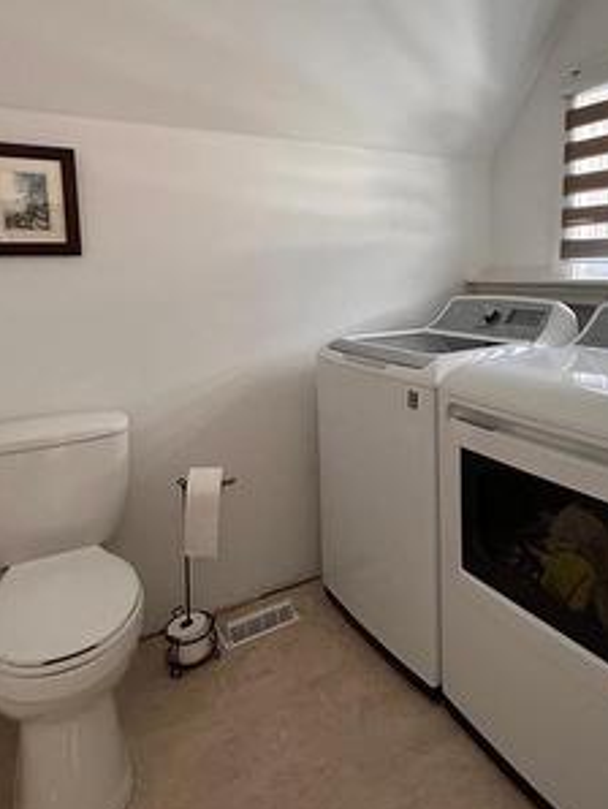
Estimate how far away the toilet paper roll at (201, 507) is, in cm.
166.8
